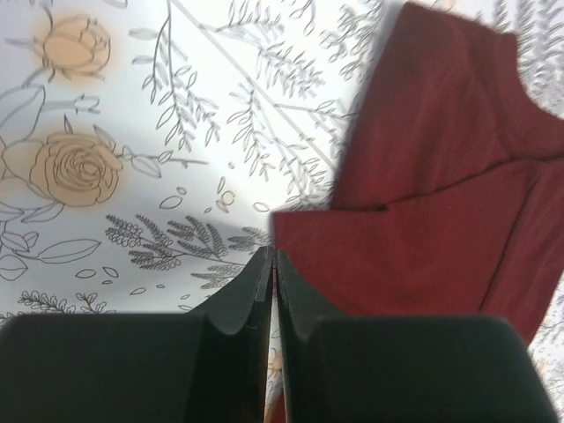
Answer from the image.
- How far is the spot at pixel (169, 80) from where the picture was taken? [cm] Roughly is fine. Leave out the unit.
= 12
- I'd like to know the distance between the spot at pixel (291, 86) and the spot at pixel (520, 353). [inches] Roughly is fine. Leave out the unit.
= 5
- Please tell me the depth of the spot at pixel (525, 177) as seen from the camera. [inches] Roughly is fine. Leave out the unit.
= 8
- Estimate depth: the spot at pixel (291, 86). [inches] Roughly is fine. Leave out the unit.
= 6
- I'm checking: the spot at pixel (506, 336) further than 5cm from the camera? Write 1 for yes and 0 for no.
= 0
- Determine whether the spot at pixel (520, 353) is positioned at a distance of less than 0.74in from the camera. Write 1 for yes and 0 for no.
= 0
